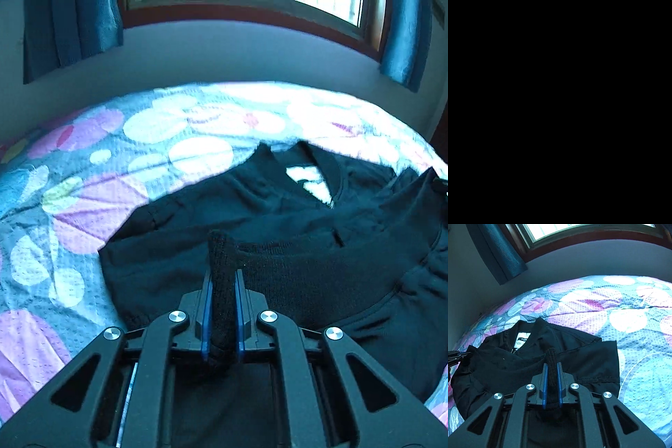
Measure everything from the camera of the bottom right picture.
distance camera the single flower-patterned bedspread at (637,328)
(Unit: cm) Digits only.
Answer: 18.5
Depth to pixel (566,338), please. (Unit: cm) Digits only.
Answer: 23.3
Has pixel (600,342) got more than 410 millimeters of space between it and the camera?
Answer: No
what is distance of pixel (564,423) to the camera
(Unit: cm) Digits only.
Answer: 10.7
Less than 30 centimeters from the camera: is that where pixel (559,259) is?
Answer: No
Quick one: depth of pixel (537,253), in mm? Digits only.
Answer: 556
